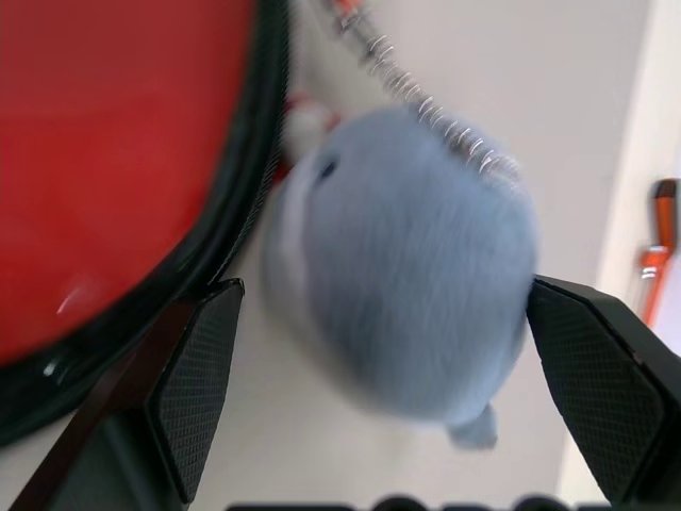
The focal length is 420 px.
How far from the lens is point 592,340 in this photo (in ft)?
0.249

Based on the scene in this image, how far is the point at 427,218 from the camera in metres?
0.085

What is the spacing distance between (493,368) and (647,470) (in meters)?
0.032

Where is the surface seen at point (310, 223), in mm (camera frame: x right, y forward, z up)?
(-5, 92, 7)

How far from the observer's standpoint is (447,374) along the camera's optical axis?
0.290 feet

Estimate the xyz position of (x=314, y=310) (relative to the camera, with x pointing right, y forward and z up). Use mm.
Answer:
(-5, 91, -12)

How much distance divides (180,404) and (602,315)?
0.244 feet

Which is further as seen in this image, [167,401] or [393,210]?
[393,210]

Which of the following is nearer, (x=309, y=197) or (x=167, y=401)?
(x=167, y=401)

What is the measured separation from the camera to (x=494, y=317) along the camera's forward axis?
0.089 m

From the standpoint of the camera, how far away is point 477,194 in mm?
87

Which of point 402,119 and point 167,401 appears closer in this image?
point 167,401

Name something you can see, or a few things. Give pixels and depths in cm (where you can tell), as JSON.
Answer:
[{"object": "grey-white plush toy", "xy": [416, 266], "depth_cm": 8.5}, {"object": "bead chain", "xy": [426, 100]}]

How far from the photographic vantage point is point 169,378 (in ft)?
0.205

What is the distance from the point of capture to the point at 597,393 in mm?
74

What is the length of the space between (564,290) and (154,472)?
0.082 metres

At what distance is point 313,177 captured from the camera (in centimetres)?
9.5

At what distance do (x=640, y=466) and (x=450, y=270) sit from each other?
43 millimetres
